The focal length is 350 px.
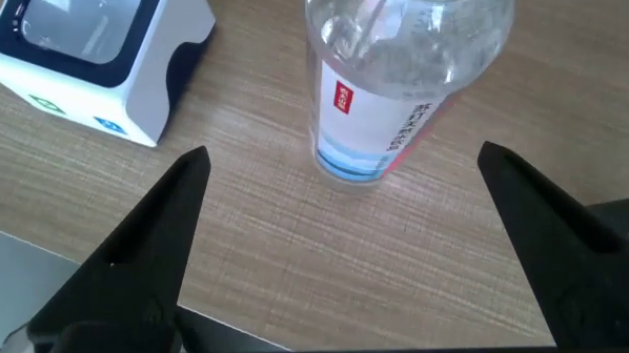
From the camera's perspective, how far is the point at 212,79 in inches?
10.78

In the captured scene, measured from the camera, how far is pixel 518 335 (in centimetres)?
23.4

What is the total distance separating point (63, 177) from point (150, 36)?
0.13 metres

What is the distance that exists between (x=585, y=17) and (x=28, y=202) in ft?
1.55

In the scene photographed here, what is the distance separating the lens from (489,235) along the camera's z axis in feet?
0.82

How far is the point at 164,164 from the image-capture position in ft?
0.83

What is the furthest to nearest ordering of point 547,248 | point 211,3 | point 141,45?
point 211,3 > point 141,45 > point 547,248

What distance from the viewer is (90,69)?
0.21 metres

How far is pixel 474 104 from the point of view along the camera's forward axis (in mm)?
274

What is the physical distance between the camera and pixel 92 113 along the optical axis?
22.7cm

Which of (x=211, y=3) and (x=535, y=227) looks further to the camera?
(x=211, y=3)

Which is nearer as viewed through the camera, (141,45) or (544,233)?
(544,233)

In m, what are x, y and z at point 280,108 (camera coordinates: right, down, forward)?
(-0.027, -0.053, 0.271)

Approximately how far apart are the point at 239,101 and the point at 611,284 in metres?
0.25

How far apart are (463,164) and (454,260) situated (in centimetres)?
7.3

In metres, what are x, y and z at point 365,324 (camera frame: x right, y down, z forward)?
(0.035, 0.101, 0.235)

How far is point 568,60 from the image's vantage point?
11.21 inches
